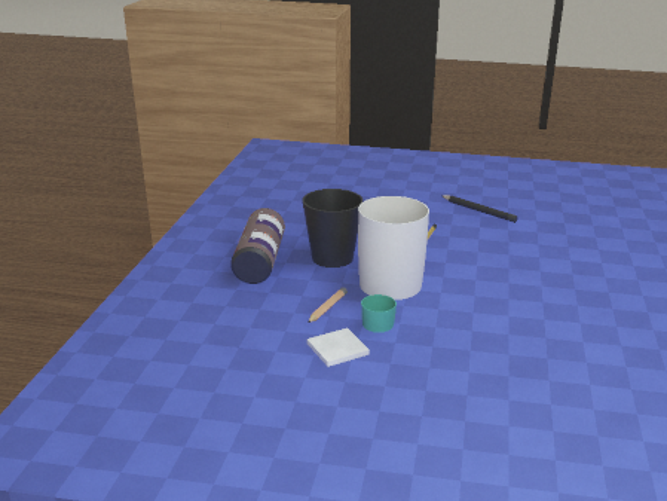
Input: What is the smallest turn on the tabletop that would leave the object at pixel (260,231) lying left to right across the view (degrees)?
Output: 86
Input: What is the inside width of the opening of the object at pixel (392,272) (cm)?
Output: 8.5
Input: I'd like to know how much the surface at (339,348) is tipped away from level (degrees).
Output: 0
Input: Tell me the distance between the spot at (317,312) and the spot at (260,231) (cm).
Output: 16.4
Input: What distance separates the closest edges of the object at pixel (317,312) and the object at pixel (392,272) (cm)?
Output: 2.3
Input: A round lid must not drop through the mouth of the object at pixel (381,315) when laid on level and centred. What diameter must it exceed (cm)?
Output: 3.9
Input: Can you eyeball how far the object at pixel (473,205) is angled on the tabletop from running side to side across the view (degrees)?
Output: 42
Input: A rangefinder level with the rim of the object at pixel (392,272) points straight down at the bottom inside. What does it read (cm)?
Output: 9.9
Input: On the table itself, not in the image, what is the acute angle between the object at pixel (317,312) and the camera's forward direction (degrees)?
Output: 29
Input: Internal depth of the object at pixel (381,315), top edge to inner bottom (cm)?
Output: 2.4
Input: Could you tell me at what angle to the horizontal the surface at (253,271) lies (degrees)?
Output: 90
